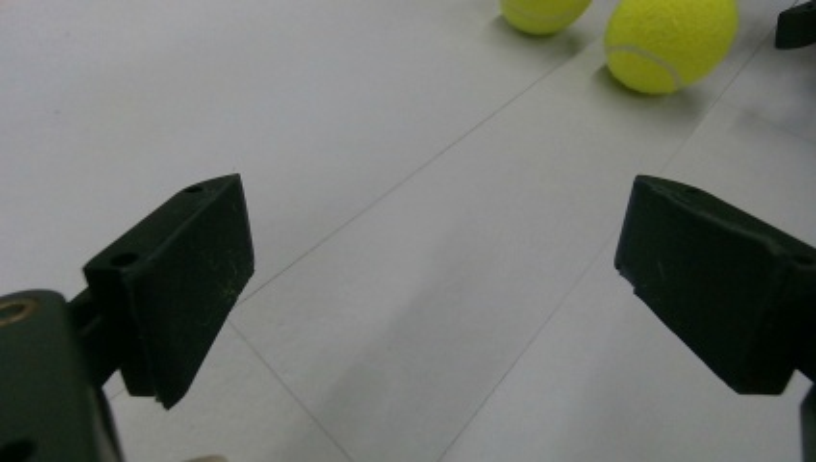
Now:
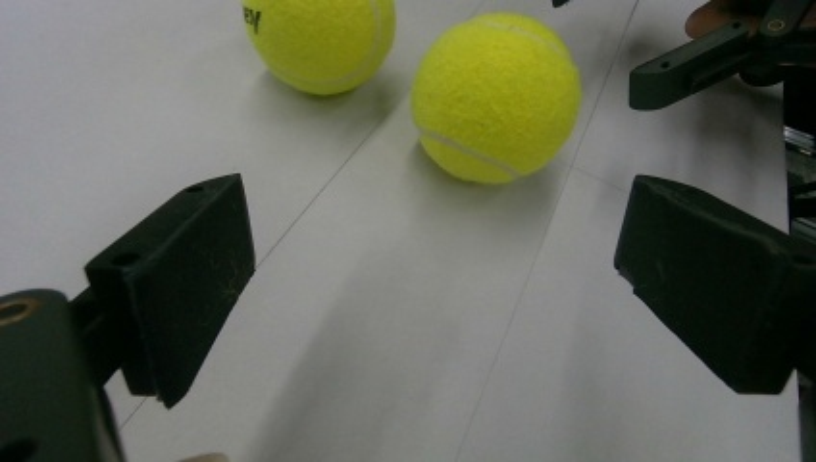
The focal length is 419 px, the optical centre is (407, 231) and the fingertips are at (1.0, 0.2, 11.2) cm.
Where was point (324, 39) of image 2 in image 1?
out of view
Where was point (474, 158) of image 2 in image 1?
[650, 61]
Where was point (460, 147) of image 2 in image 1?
[642, 52]
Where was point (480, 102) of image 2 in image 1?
[664, 18]
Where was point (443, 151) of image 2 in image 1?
[627, 58]
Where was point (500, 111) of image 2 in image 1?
[678, 24]
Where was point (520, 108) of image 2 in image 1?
[693, 23]
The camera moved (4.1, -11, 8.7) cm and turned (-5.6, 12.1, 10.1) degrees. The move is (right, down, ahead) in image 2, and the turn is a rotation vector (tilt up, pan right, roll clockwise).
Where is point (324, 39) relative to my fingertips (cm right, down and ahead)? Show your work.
In image 1: out of view, so can't triangulate
Depth by eye ≈ 16.4 cm
Right of the camera = (x − centre x) × depth / focal length = (324 − 407) × 16.4 / 419 = -3.2 cm
Down from the camera = (y − centre y) × depth / focal length = (39 − 231) × 16.4 / 419 = -7.5 cm
Offset = (right, down, depth) − fingertips = (-3.2, -7.5, 16.4) − (1.0, 0.2, 11.2) = (-4.2, -7.7, 5.2) cm
Between the fingers? no
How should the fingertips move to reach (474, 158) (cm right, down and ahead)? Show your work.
In image 1: (650, 61)
Lens distortion: small
With the camera's turn undone = (650, 61) rotated by (5.6, -12.1, -10.1) degrees = (518, -3)
Shift in y = -3 − 158 = -161 px
Pixels from centre = -3 − 231 = -234 px
Depth = (focal length × move down − pixels from centre × move ahead) / shift = (419 × (-11) − (-234) × 8.7) / (-161) = (-4609 − (-2035.8)) / (-161) = -2573.2 / (-161) = 16.0 cm
Right of the camera = (x − centre x) × depth / focal length = (474 − 407) × 16.0 / 419 = 2.6 cm
Down from the camera = (y − centre y) × depth / focal length = (158 − 231) × 16.0 / 419 = -2.8 cm
Offset = (right, down, depth) − fingertips = (2.6, -2.8, 16.0) − (1.0, 0.2, 11.2) = (1.6, -3.0, 4.8) cm
Between the fingers? no
